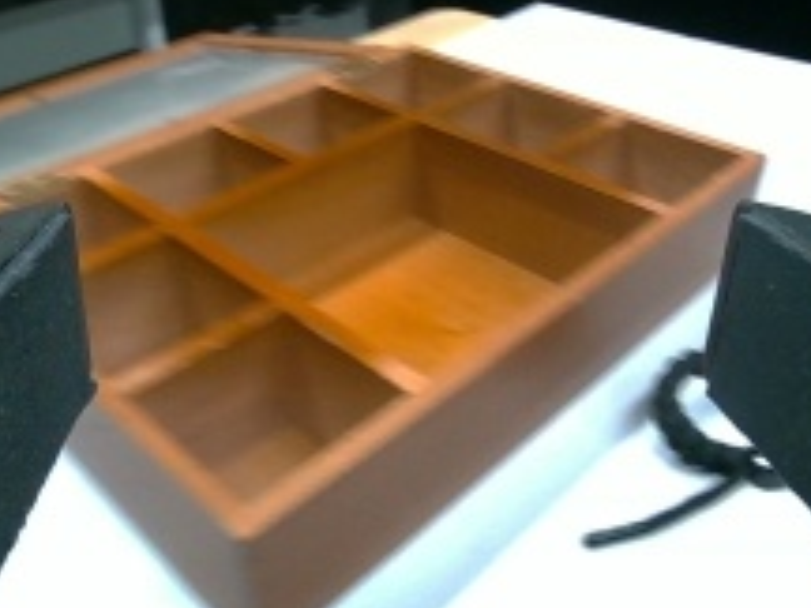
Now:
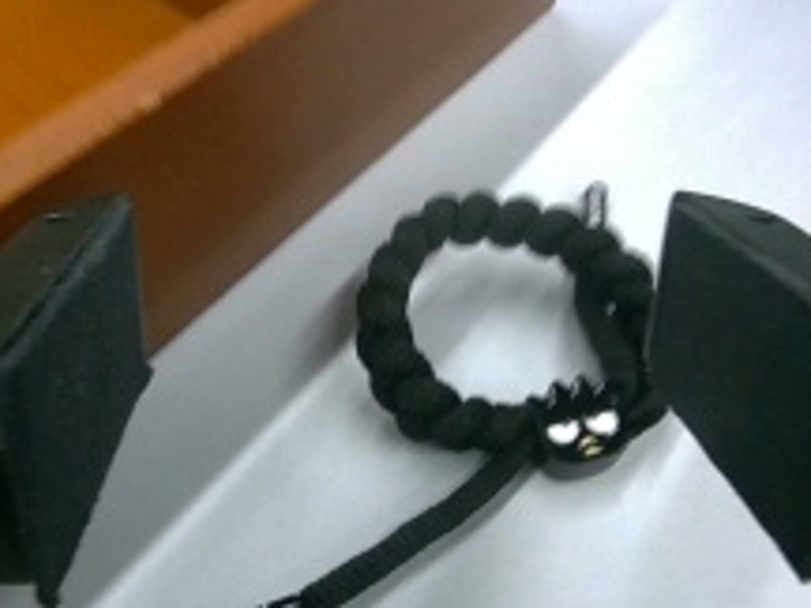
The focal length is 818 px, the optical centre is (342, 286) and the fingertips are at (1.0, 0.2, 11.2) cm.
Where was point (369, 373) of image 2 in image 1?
[663, 433]
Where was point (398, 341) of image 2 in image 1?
[678, 410]
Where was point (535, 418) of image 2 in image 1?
[748, 453]
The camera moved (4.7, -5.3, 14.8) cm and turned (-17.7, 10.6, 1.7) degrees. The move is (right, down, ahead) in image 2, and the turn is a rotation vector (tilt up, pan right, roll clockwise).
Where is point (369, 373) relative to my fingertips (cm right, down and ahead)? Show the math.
Match in image 1: (663, 433)
Lens distortion: small
Without the rotation = (663, 433) rotated by (17.7, -10.6, -1.7) degrees = (497, 170)
Disparity in y = 170 - 373 = -203 px
Pixels from centre = 170 - 286 = -116 px
Depth = (focal length * move down - pixels from centre * move ahead) / disparity = (818 * (-5.3) - (-116) * 14.8) / (-203) = (-4335.4 - (-1716.8)) / (-203) = -2618.6 / (-203) = 12.9 cm
Right of the camera = (x - centre x) * depth / focal length = (369 - 342) * 12.9 / 818 = 0.4 cm
Down from the camera = (y - centre y) * depth / focal length = (373 - 286) * 12.9 / 818 = 1.4 cm
Offset = (right, down, depth) - fingertips = (0.4, 1.4, 12.9) - (1.0, 0.2, 11.2) = (-0.6, 1.2, 1.7) cm
Is that point where the fingertips would close? maybe
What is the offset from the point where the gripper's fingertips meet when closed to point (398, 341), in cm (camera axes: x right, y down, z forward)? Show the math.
Match in image 1: (678, 410)
Lens distortion: small
Without the rotation = (678, 410) rotated by (17.7, -10.6, -1.7) degrees = (511, 147)
Disparity in y = 147 - 341 = -194 px
Pixels from centre = 147 - 286 = -139 px
Depth = (focal length * move down - pixels from centre * move ahead) / disparity = (818 * (-5.3) - (-139) * 14.8) / (-194) = (-4335.4 - (-2057.2)) / (-194) = -2278.2 / (-194) = 11.7 cm
Right of the camera = (x - centre x) * depth / focal length = (398 - 342) * 11.7 / 818 = 0.8 cm
Down from the camera = (y - centre y) * depth / focal length = (341 - 286) * 11.7 / 818 = 0.8 cm
Offset = (right, down, depth) - fingertips = (0.8, 0.8, 11.7) - (1.0, 0.2, 11.2) = (-0.2, 0.6, 0.5) cm
Is that point where the fingertips would close? yes
